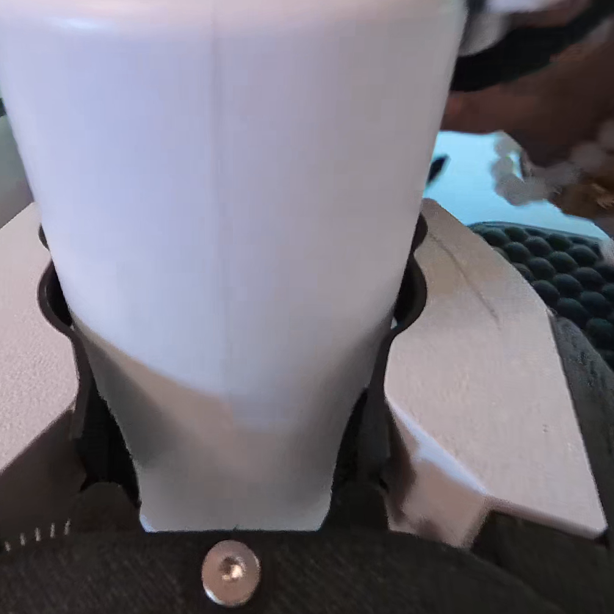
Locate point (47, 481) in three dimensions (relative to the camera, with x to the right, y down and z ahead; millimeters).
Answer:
(-36, 23, 67)

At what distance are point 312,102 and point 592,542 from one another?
0.059 m

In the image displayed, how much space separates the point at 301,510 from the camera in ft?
0.373

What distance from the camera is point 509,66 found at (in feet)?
0.298

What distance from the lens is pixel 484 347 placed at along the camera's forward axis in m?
0.087

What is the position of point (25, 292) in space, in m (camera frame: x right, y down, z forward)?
(-0.052, -0.003, 0.085)

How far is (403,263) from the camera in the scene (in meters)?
0.087

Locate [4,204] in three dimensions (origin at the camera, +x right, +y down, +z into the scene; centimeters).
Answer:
(-23.2, -7.9, 33.8)

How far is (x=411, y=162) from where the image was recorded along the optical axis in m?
0.068

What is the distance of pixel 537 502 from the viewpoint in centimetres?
6.8

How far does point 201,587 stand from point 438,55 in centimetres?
6.4

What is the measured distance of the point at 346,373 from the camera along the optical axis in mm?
92

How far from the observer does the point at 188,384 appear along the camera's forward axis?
0.082m

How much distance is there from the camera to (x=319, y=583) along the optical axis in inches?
2.12
